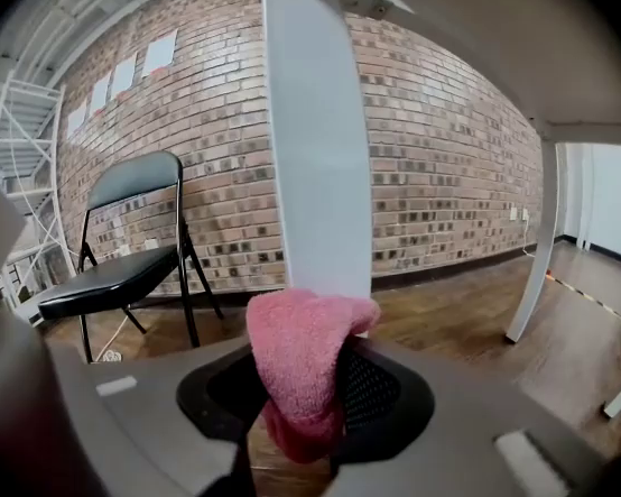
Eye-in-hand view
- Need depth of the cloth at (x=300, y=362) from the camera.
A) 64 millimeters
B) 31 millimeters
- A
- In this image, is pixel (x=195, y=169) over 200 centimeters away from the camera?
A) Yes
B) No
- B
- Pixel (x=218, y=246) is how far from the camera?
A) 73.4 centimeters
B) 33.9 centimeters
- A
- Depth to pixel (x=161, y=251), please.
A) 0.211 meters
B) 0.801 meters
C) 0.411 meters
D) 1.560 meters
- C
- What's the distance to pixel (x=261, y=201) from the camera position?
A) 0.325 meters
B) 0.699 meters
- B
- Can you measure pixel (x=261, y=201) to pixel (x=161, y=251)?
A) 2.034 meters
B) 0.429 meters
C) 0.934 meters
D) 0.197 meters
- B
